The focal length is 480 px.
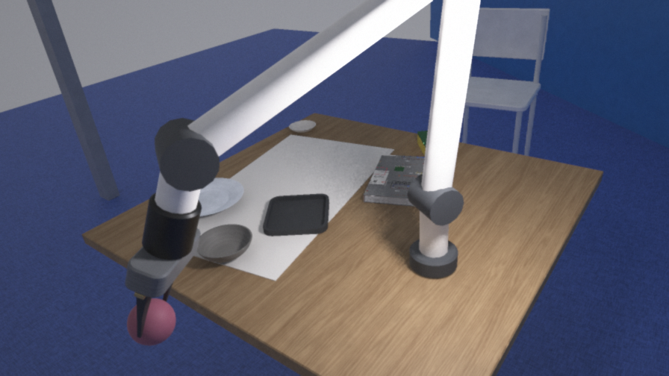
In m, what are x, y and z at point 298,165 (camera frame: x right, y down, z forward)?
(-0.097, -0.061, 1.282)

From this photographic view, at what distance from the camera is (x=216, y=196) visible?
1.160 m

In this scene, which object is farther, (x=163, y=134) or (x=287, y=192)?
(x=287, y=192)

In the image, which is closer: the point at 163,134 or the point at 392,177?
the point at 163,134

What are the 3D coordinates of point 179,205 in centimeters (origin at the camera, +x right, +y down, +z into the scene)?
(-18.7, 2.1, 57.6)

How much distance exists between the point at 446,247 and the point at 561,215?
306 mm

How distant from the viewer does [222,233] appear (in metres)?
0.992

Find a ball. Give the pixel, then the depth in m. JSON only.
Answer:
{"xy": [154, 323], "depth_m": 0.668}

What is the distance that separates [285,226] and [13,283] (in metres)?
1.848

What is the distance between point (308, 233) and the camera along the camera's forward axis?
0.996 m

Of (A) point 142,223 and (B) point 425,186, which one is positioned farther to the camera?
(A) point 142,223

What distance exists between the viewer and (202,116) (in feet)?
1.843

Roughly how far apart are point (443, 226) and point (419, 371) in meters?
0.246

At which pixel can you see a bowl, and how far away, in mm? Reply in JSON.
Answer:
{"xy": [224, 242], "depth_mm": 986}

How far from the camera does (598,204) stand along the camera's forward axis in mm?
2389

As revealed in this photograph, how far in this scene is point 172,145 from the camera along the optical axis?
1.713 feet

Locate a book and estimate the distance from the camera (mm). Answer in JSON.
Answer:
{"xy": [393, 180], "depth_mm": 1128}

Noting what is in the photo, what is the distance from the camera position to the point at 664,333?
1.663 metres

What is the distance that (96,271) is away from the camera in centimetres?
223.8

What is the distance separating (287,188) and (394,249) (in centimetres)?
35.7
